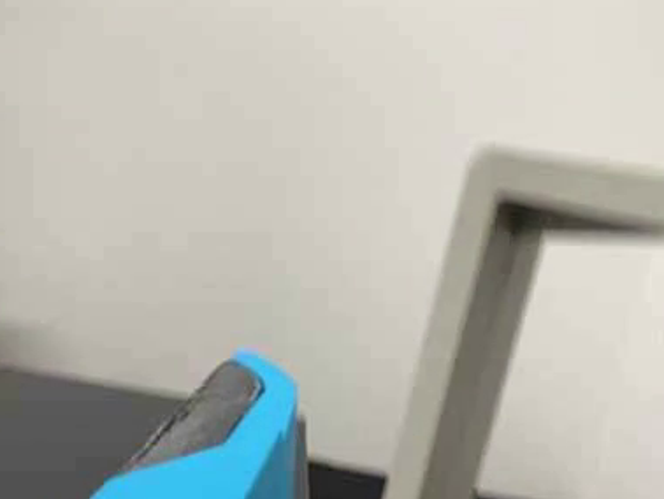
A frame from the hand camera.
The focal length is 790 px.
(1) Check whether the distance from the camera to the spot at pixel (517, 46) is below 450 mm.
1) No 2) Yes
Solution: 1
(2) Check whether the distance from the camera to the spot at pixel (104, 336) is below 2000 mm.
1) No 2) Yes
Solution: 2
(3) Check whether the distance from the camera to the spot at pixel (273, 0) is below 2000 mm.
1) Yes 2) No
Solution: 1
